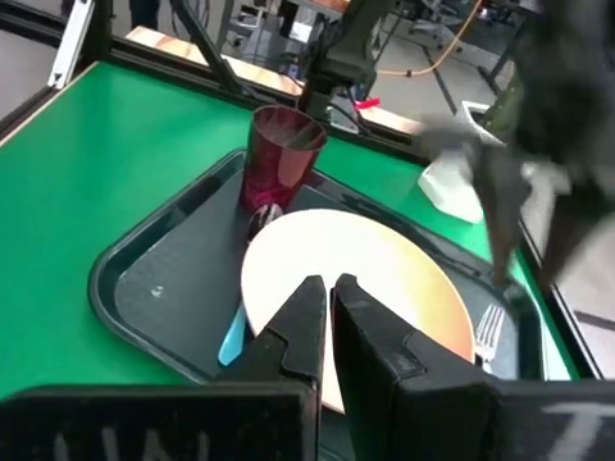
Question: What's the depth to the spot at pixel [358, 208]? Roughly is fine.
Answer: ~57 cm

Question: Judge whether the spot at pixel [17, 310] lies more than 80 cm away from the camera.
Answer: No

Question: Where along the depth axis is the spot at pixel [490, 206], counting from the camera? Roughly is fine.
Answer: ~26 cm

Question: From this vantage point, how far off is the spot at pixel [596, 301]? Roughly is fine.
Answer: ~220 cm

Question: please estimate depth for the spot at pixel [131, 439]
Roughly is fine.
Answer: ~4 cm

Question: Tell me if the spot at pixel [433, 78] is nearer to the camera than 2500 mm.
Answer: No

